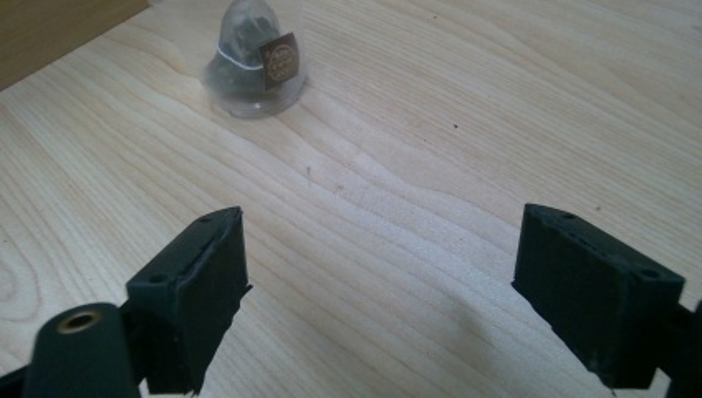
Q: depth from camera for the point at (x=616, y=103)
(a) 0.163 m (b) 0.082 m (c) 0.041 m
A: a
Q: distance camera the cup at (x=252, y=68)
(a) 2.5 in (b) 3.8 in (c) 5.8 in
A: c
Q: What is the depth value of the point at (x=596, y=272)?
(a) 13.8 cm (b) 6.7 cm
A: b
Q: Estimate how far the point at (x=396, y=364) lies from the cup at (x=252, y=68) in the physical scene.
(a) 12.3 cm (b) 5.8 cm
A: a
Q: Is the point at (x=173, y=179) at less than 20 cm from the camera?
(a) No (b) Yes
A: b
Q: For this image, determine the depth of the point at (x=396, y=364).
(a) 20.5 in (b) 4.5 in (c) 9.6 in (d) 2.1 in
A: b
